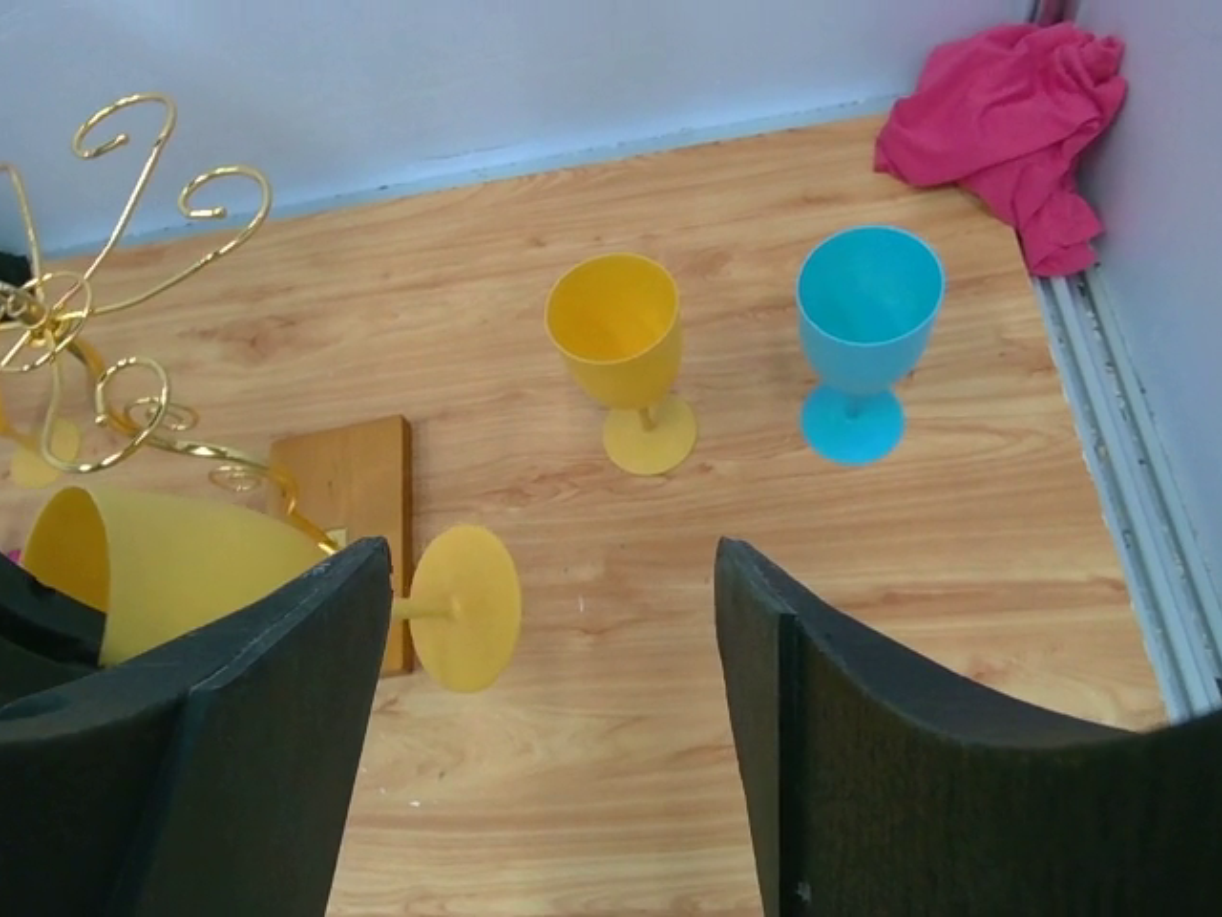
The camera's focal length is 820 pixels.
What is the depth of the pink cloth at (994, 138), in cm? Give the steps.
Physical size: about 14.8 cm
Edge pixels: (888, 119), (1080, 154)
Size in pixels = sqrt((1080 - 888)^2 + (154 - 119)^2) = 195 px
Distance from the camera = focal length * physical size / size in pixels = 820 * 14.8 / 195 = 62.2 cm
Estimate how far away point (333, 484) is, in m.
0.664
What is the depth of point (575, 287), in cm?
52.3
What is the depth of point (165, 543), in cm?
24.1
